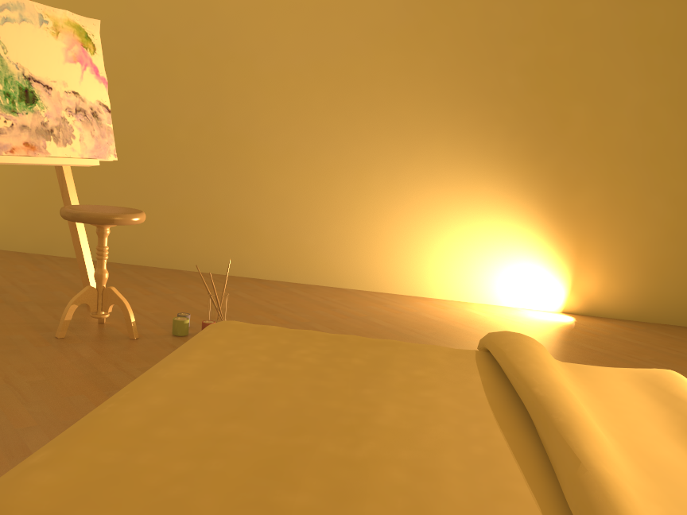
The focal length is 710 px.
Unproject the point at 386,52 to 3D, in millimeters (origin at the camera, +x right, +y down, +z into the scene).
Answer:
(274, -1290, 4441)

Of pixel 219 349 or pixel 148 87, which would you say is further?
pixel 148 87

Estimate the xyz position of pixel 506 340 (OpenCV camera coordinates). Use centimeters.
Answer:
(38, 20, 166)

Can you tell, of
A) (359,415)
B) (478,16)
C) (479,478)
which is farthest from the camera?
(478,16)

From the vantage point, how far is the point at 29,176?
4.86 meters

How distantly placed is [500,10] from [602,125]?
3.11ft

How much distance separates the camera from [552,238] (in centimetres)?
446

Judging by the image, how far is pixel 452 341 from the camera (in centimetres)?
354

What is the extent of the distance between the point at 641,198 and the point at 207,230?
2.80 m

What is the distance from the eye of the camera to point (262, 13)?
4.51m

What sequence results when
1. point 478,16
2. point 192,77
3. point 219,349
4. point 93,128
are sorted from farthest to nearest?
1. point 192,77
2. point 478,16
3. point 93,128
4. point 219,349

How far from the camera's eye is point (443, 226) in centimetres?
454

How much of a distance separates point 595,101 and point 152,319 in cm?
292

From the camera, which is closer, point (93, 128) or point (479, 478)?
point (479, 478)

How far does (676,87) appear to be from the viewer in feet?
13.9

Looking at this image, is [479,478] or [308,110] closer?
[479,478]

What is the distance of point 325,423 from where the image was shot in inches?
47.5

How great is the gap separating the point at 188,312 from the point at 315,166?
1432mm

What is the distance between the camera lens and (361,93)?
14.7ft

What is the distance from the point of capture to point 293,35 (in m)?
4.50

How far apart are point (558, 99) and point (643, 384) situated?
3.11 metres

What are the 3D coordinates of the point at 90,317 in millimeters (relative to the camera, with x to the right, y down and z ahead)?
(-1207, 286, 3385)

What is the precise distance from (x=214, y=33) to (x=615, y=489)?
422cm
